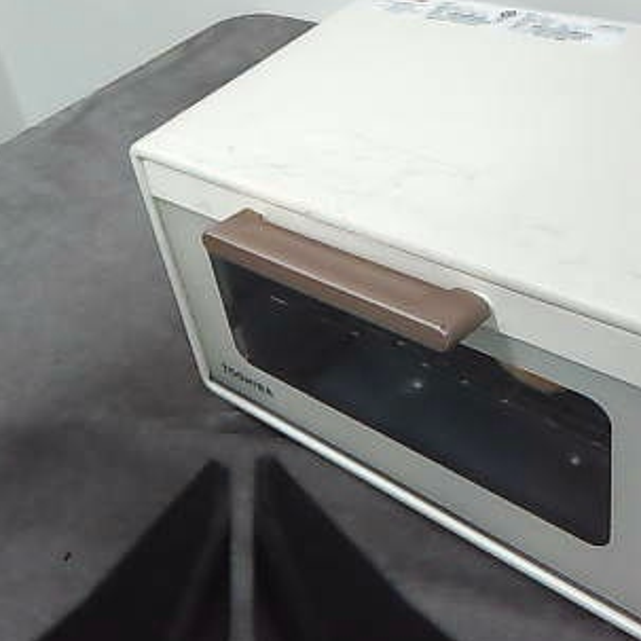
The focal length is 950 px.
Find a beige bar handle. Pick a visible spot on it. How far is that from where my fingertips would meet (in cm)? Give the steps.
Where the fingertips would meet: at (244, 490), depth: about 12.3 cm
Beige bar handle: at (434, 316), depth: about 36.2 cm
Ahead = object depth - fingertip depth = 36.2 - 12.3 = 23.9 cm
Right of the fingertips: about 7.4 cm
Down from the fingertips: about -0.9 cm
Distance = sqrt(ahead^2 + right^2 + down^2) = sqrt(23.9^2 + 7.4^2 + (-0.9)^2) = 25.0 cm
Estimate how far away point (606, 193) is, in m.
0.376
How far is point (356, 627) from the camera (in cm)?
8.1
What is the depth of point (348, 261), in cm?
40.5
